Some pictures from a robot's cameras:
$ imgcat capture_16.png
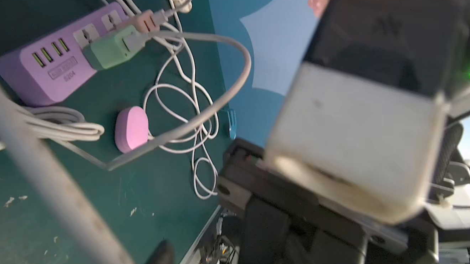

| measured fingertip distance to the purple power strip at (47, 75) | 207 millimetres. |
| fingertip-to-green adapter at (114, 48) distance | 209 millimetres. |
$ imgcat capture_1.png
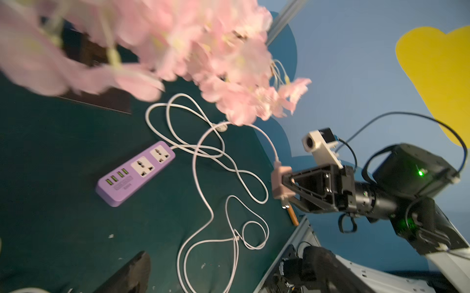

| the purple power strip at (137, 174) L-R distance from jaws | 180 millimetres to the left. |
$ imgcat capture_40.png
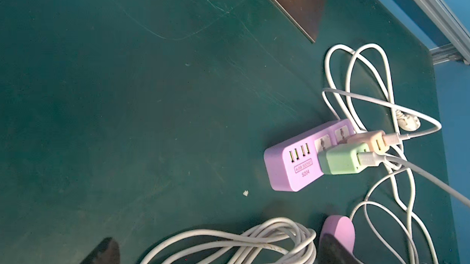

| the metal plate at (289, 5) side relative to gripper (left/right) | Right. |
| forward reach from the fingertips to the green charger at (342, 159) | 164 millimetres. |
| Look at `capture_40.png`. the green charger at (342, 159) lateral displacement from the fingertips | 140 millimetres to the right. |
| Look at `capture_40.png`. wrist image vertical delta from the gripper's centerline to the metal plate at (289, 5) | 28 millimetres up. |
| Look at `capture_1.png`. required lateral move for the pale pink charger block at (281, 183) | Right. |
